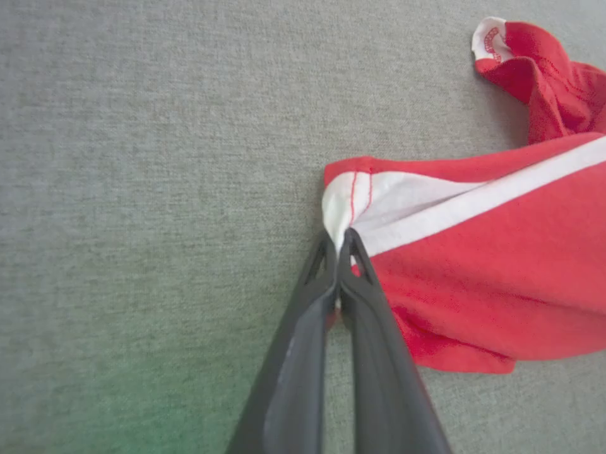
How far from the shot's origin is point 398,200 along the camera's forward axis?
0.113 meters

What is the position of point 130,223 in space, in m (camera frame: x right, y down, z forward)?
(-0.054, -0.001, 0.101)

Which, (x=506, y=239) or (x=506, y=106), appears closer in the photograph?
(x=506, y=239)

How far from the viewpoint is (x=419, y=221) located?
0.373 feet

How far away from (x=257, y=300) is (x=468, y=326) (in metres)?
0.081

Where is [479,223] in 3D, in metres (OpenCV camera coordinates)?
(0.070, -0.002, 0.118)

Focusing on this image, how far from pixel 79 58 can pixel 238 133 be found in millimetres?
60

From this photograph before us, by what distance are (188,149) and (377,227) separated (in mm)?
73

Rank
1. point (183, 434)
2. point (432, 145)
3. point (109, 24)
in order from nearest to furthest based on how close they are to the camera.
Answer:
point (183, 434) → point (109, 24) → point (432, 145)

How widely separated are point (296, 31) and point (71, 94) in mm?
92

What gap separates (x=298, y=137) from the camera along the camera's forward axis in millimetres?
122

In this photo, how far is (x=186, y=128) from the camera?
11.2 cm

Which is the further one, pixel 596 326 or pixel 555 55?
pixel 555 55

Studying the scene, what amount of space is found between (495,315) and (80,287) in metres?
0.147

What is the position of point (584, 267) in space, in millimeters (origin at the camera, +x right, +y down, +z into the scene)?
(121, 18, 122)

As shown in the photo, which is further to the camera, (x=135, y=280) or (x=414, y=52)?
(x=414, y=52)

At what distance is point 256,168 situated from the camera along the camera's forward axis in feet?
0.378

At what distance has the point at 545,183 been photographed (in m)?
0.125

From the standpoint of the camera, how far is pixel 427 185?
116 millimetres

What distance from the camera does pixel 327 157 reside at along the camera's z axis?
0.123m

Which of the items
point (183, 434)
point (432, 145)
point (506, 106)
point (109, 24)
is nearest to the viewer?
point (183, 434)

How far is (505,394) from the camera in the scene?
124 millimetres

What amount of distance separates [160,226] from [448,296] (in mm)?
107
